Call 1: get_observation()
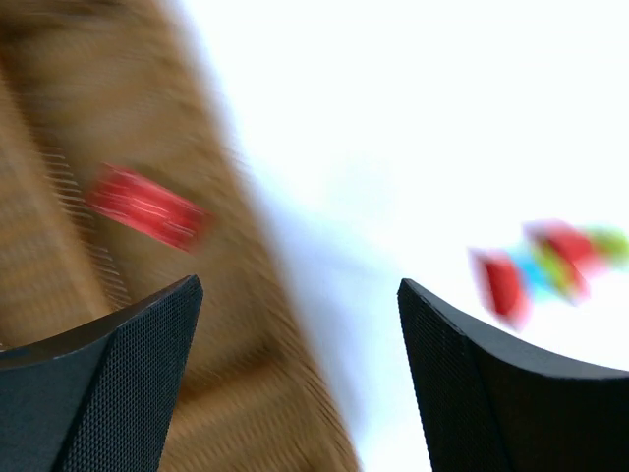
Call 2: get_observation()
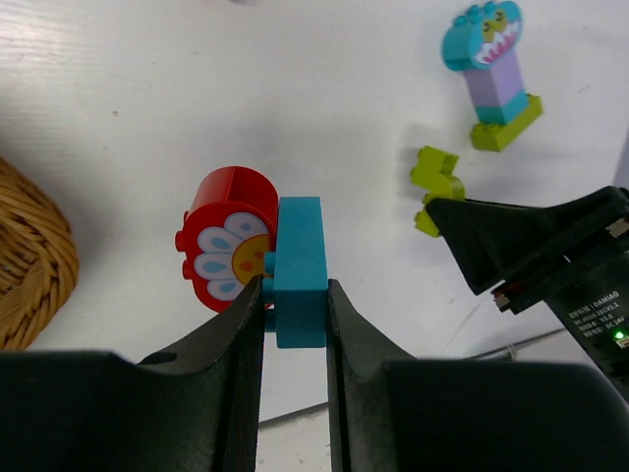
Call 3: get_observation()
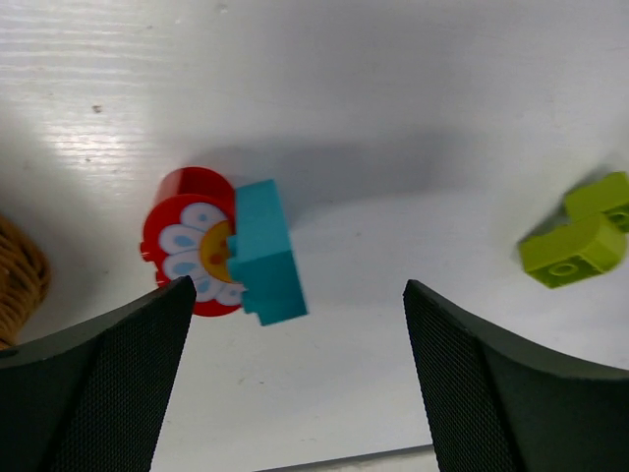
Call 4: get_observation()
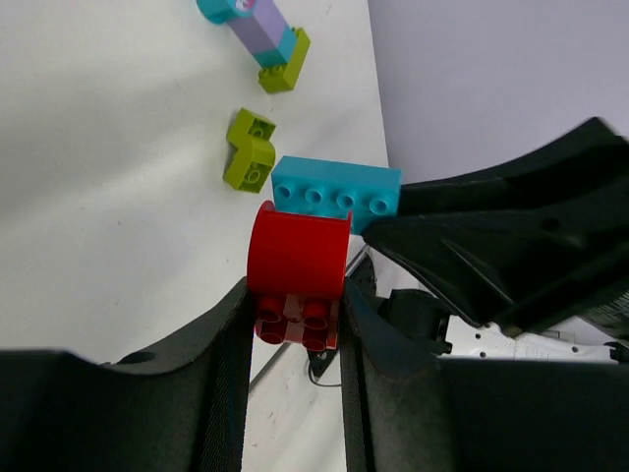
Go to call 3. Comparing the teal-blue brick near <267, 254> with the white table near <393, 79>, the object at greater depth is the white table.
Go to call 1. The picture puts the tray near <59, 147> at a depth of 253 millimeters.
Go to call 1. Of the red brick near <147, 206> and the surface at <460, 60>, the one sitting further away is the surface at <460, 60>.
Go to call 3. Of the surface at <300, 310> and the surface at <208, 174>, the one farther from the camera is the surface at <208, 174>.
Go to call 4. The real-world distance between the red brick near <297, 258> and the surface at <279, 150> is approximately 309 millimeters.
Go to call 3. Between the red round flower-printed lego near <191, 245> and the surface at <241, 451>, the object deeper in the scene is the surface at <241, 451>.
